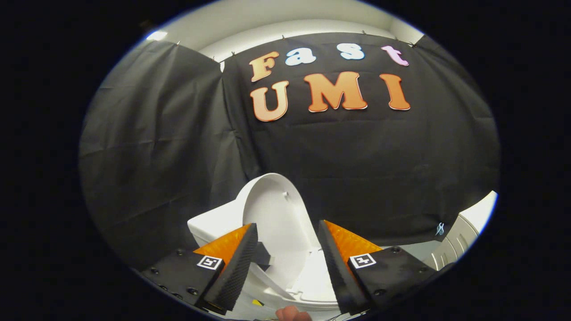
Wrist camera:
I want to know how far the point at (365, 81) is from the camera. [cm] ~77.8 cm.
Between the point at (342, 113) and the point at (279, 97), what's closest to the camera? The point at (342, 113).
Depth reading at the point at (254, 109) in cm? ~114.9 cm.
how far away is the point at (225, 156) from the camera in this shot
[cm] ~110.8 cm.
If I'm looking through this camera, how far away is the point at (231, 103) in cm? ~115.6 cm.
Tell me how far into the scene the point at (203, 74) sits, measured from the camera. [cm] ~86.0 cm.
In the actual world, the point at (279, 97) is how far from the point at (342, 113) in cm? ~50.6 cm.
